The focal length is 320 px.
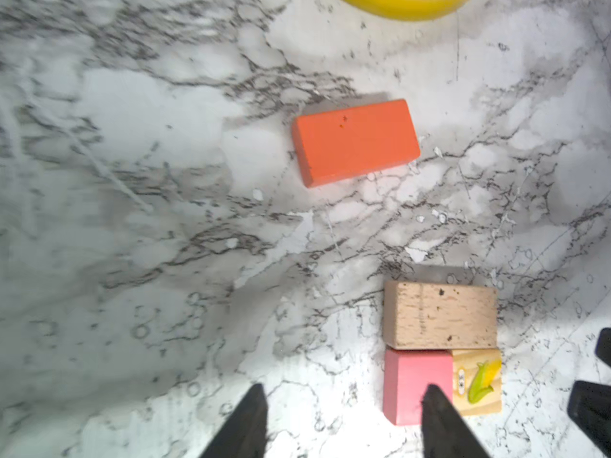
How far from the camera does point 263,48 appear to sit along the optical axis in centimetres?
16.2

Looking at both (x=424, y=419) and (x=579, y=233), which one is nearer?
(x=424, y=419)

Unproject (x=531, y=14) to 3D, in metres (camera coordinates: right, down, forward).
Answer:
(0.158, -0.140, 0.203)

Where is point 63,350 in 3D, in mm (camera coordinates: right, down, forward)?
(-90, 43, 135)

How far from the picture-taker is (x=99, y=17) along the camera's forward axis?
0.15 metres

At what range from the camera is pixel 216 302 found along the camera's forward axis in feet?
0.48

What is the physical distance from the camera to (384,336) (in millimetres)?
158

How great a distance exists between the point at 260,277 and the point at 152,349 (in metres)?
0.05

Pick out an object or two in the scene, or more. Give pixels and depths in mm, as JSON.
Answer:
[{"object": "tan slab", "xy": [440, 317], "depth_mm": 154}, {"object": "orange slab", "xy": [356, 143], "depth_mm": 152}, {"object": "pink cube", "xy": [412, 382], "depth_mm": 147}]

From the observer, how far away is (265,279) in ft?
0.50

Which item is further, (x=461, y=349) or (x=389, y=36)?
(x=389, y=36)

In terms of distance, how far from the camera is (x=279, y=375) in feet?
0.49

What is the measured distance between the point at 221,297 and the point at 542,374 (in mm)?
188

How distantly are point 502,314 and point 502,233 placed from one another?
4.5 centimetres

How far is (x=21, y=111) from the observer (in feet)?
0.46

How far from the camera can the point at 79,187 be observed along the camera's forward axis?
14.1 cm

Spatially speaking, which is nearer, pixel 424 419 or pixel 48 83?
pixel 424 419

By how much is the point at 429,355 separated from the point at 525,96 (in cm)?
16.8
